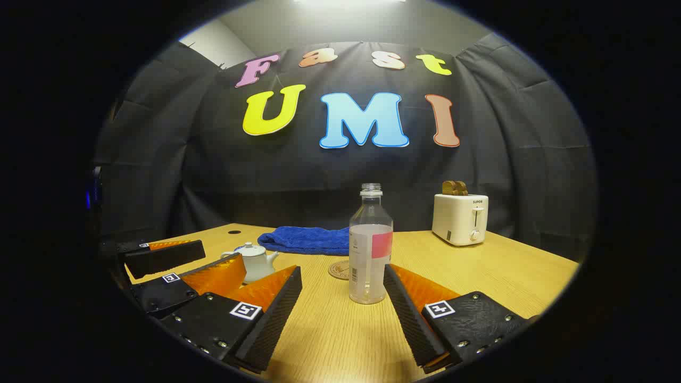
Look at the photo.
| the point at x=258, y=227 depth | 66.1 cm |
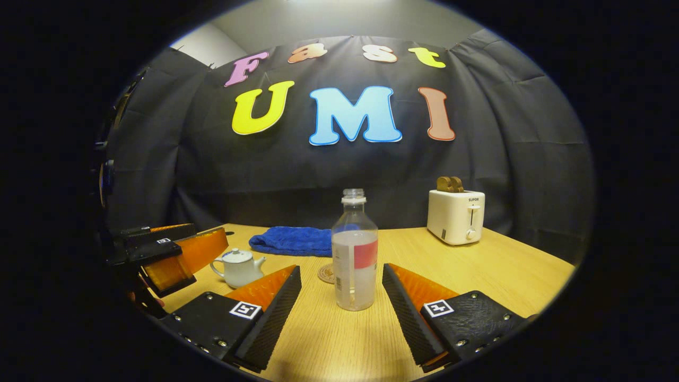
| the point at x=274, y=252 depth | 40.2 cm |
